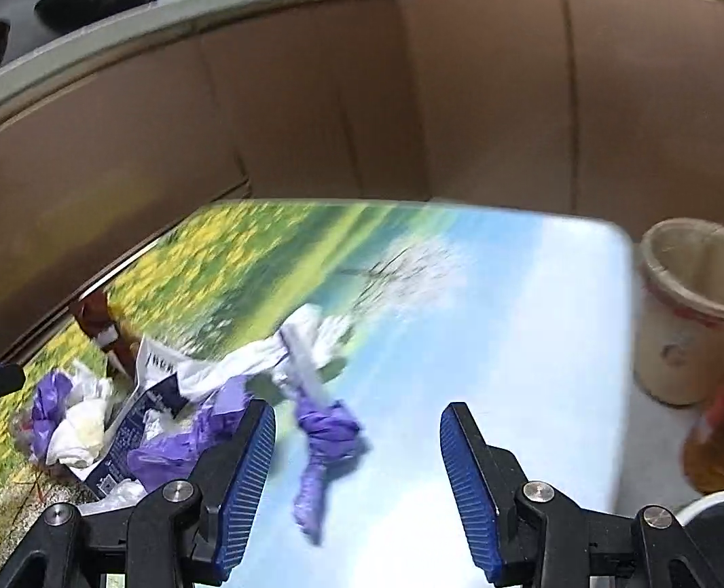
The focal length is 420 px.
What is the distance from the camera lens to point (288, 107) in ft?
2.628

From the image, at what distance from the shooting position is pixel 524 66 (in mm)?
848

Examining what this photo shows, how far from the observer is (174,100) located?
0.614 m

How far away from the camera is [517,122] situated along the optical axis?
37.66 inches

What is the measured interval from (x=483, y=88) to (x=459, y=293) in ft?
2.798

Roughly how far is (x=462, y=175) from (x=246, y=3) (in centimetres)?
77.1

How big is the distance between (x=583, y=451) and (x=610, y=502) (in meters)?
0.036

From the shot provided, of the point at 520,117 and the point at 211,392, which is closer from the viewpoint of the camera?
the point at 211,392

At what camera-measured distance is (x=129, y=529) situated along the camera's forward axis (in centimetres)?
5.9

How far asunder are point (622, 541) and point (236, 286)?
401 mm

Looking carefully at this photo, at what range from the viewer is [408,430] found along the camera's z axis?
0.801 ft

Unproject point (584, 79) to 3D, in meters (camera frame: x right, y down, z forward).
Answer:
(0.507, -0.493, 0.770)

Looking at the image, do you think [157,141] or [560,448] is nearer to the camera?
[560,448]

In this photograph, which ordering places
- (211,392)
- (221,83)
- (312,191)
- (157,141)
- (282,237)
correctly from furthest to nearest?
(312,191) > (221,83) > (157,141) > (282,237) > (211,392)

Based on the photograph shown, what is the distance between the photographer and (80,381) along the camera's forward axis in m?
0.279

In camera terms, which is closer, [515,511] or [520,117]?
[515,511]

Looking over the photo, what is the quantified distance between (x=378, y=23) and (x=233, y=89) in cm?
47.0

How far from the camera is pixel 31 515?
0.739 feet

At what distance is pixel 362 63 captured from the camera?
0.917 meters

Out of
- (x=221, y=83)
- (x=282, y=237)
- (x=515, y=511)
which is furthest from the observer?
(x=221, y=83)

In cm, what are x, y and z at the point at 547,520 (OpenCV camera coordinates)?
(3.5, 4.2, 6.5)

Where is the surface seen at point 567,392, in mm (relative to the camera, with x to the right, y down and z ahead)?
(129, 61, 235)

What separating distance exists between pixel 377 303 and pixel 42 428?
29.6 cm
